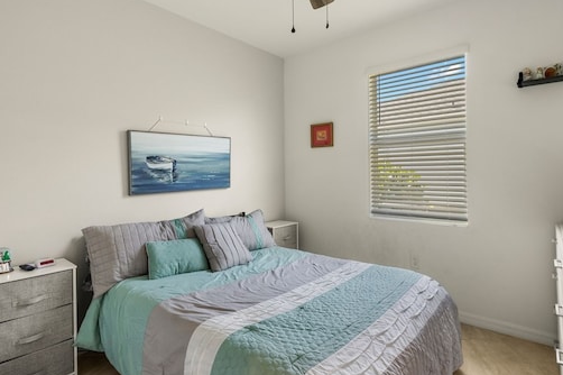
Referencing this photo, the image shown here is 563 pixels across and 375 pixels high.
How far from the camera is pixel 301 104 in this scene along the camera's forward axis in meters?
3.88

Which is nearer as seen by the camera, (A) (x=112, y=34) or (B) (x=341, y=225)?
(A) (x=112, y=34)

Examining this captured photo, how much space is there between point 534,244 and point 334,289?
1.70 meters

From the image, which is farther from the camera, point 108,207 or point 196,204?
point 196,204

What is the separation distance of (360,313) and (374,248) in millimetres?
1741

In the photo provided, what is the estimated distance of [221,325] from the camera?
154cm

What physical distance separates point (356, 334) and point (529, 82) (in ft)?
7.45

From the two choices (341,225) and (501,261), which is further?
(341,225)

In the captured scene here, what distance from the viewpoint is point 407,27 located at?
299cm

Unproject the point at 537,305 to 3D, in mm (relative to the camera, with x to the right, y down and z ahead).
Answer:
(1972, 908, 2498)

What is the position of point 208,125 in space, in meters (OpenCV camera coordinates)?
(-0.75, -0.64, 3.21)

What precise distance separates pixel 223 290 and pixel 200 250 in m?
0.55

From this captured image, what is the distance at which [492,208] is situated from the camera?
265 cm

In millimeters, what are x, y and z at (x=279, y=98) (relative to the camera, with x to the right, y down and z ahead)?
(-24, -1142, 4019)

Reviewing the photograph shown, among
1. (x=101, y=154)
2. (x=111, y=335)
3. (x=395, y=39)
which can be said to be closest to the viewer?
(x=111, y=335)

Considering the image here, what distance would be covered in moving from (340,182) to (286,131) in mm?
1012

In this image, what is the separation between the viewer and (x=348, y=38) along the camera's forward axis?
340 cm

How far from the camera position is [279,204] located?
160 inches

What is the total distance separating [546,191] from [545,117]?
555mm

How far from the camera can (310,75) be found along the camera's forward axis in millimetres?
3771

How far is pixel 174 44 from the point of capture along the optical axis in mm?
2912

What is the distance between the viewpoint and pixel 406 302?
71.3 inches

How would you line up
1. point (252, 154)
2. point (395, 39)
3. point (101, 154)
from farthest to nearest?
point (252, 154) > point (395, 39) > point (101, 154)
